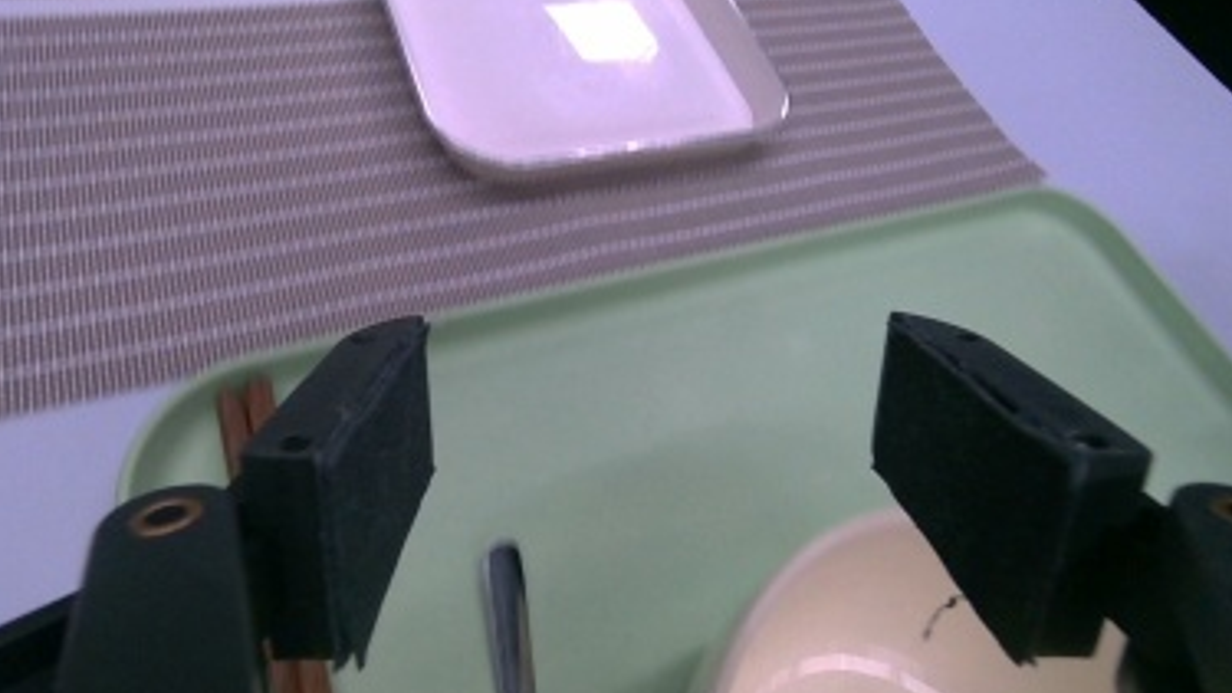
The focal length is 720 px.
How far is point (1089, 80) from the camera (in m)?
0.392
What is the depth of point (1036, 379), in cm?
8.1
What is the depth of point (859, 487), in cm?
22.5
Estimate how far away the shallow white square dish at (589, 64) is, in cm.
30.6
